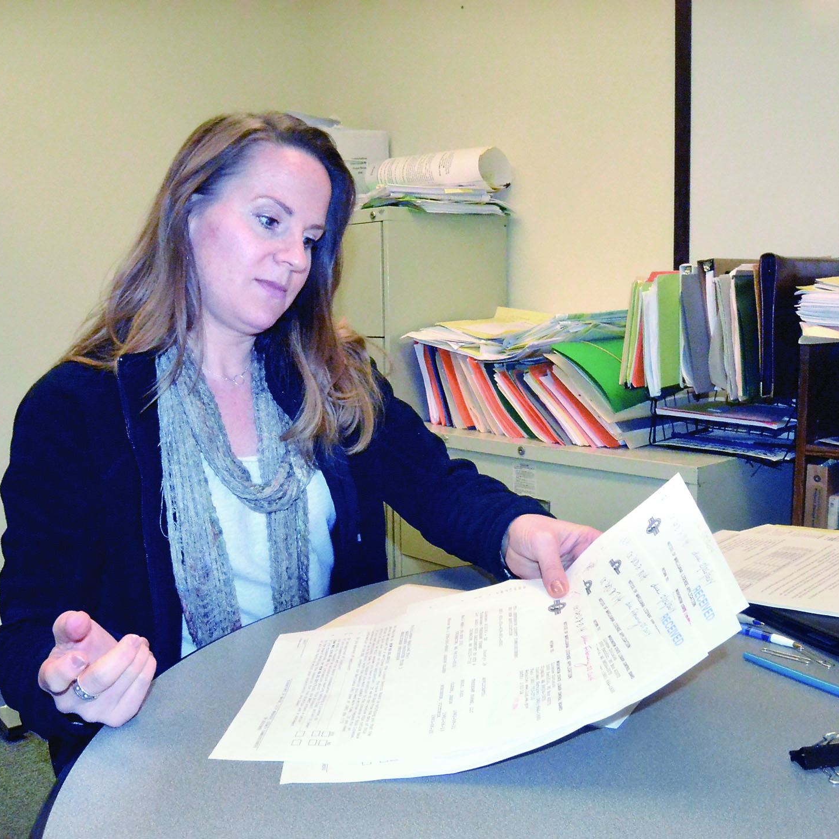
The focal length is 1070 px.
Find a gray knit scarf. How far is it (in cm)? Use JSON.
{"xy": [197, 508], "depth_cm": 120.8}
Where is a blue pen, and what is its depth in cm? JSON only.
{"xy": [820, 684], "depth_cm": 85.4}
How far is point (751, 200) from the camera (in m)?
1.806
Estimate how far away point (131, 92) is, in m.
2.546
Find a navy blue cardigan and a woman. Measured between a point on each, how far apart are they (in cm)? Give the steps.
Navy blue cardigan: pixel (124, 519), depth ≈ 115.3 cm
Woman: pixel (220, 442), depth ≈ 124.3 cm
Gap in the image plane ≈ 12.2 cm
Depth gap = 124.3 - 115.3 = 9.0 cm
Straight-line distance = √(gap in the image plane² + depth gap²) = √(12.2² + 9.0²) = 15.2 cm
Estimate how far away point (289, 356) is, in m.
1.363
